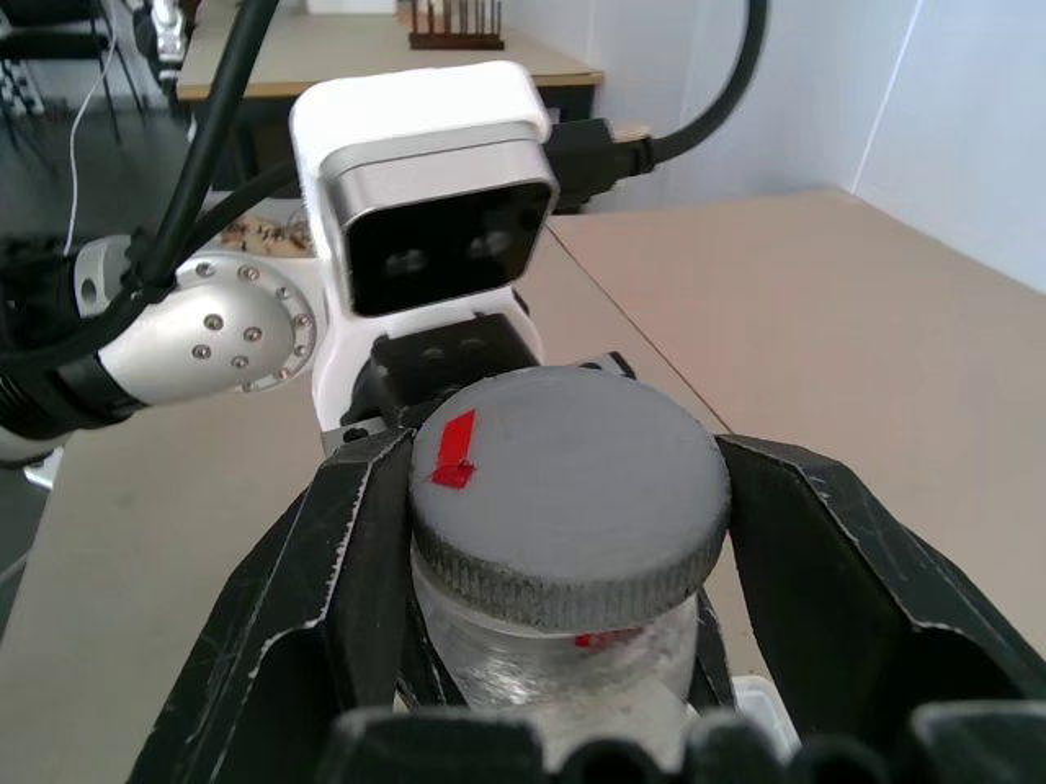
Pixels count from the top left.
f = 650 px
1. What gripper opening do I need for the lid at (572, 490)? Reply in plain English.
Around 4.3cm, I'd say.
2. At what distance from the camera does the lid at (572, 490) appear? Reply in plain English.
Close to 8.9cm.
